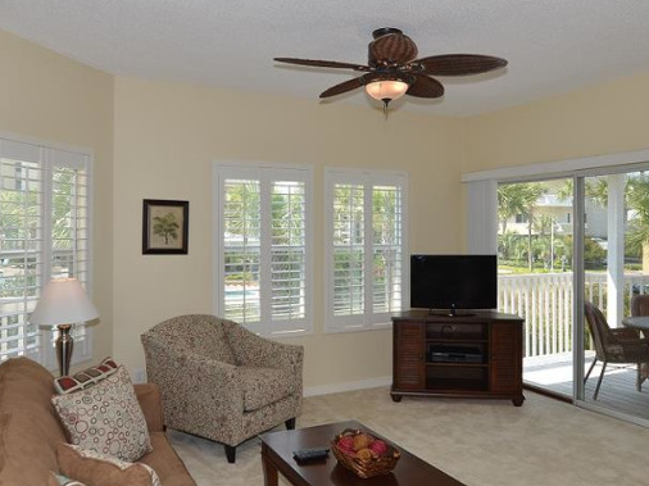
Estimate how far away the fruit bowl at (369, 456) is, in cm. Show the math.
Opposite edges: (334, 437), (393, 470)
Real span parallel to the image plane ≈ 31.5 cm
Apparent span = sqrt((393 - 334)^2 + (470 - 437)^2) = 68 px
Focal length ≈ 580 px
Depth = focal length * real span / apparent span = 580 * 31.5 / 68 = 268.7 cm
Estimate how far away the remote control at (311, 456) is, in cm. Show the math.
Opposite edges: (292, 457), (329, 455)
Real span parallel to the image plane ≈ 18.1 cm
Apparent span = sqrt((329 - 292)^2 + (457 - 455)^2) = 37 px
Depth = focal length * real span / apparent span = 580 * 18.1 / 37 = 283.7 cm
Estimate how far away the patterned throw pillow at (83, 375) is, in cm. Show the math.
Opposite edges: (55, 389), (119, 363)
Real span parallel to the image plane ≈ 32.8 cm
Apparent span = sqrt((119 - 55)^2 + (389 - 363)^2) = 69 px
Depth = focal length * real span / apparent span = 580 * 32.8 / 69 = 275.7 cm
